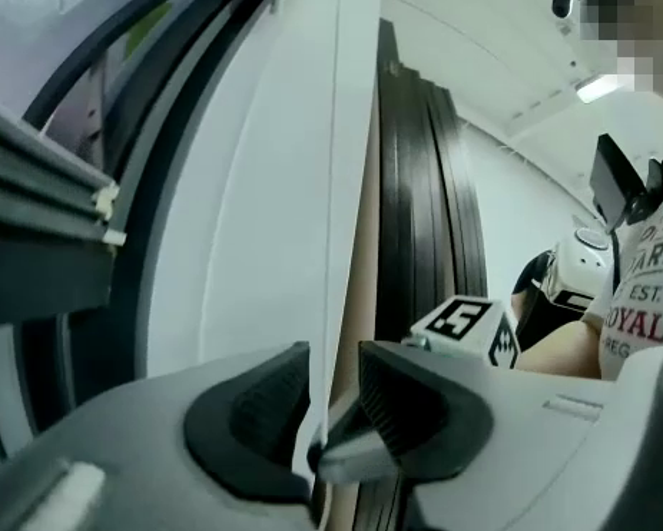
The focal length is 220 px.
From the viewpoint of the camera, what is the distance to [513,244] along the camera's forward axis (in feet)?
5.991

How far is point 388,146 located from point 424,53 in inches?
71.36

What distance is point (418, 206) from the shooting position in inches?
19.32

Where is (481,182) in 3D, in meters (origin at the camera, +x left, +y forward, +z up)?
(-1.470, 1.757, 0.775)

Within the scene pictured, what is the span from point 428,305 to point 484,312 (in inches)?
13.37

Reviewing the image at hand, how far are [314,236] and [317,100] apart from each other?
8.35 inches

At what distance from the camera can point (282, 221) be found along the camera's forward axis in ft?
0.852

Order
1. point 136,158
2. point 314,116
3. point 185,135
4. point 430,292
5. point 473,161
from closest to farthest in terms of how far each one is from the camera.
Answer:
point 136,158 → point 185,135 → point 314,116 → point 430,292 → point 473,161

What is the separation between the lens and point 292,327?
0.261m

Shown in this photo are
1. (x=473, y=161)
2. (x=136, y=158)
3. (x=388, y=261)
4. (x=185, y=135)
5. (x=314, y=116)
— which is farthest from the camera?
(x=473, y=161)

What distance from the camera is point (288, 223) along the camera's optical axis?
0.261 m

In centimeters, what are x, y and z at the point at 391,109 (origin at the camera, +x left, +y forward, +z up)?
(-12.3, 36.0, 31.2)

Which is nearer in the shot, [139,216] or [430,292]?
[139,216]

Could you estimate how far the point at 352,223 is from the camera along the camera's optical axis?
0.281 meters

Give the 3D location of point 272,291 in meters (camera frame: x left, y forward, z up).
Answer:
(0.070, 0.256, -0.032)

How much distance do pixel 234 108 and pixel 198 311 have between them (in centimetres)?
27.9

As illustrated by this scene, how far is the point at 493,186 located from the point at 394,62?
208.9 centimetres

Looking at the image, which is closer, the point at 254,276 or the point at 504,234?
the point at 254,276

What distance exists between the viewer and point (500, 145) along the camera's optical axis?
6.030 ft

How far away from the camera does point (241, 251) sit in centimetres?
24.7

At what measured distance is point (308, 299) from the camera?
0.875ft

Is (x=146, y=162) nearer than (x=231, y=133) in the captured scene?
Yes

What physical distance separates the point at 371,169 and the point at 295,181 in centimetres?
15.7
